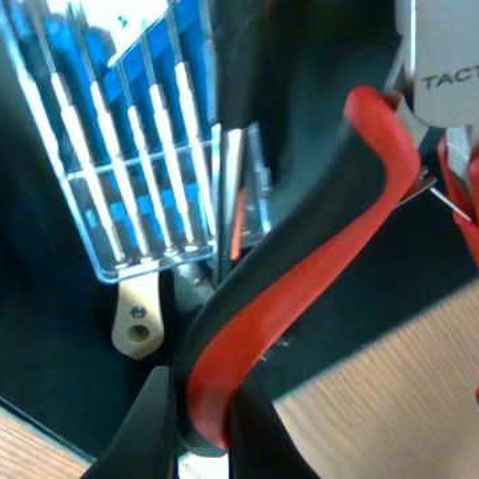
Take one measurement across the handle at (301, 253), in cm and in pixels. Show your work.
Actual span ≈ 6.8 cm
Edge pixels: (182, 428), (396, 117)
Span in the image = √((396 − 182)² + (428 − 117)²) = 378 px
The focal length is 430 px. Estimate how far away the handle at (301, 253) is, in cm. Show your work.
Distance from the camera = focal length × actual span / span in the image = 430 × 6.8 / 378 = 7.7 cm
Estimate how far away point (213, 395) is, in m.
0.080
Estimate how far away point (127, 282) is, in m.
0.186
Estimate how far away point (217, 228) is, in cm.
15.6
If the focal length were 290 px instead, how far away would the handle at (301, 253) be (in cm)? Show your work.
Distance from the camera = focal length × actual span / span in the image = 290 × 6.8 / 378 = 5.2 cm
